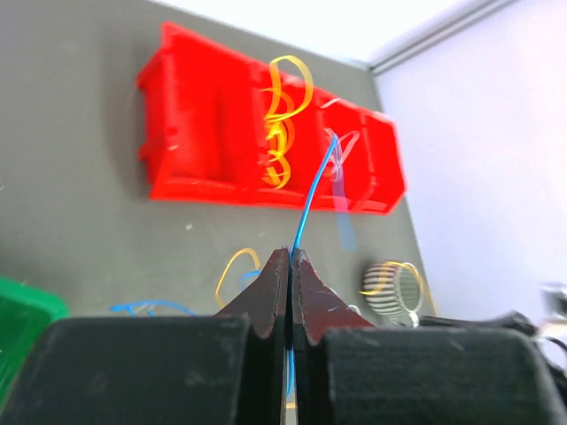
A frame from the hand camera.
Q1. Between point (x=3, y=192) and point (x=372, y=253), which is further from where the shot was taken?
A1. Point (x=372, y=253).

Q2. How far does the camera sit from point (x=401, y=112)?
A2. About 0.865 meters.

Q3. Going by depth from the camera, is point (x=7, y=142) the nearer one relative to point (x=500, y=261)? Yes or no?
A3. Yes.

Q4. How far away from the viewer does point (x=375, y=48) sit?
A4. About 0.808 meters.

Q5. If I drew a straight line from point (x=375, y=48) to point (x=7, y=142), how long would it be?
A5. About 0.751 meters.

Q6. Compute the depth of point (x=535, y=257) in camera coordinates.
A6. About 0.707 meters.

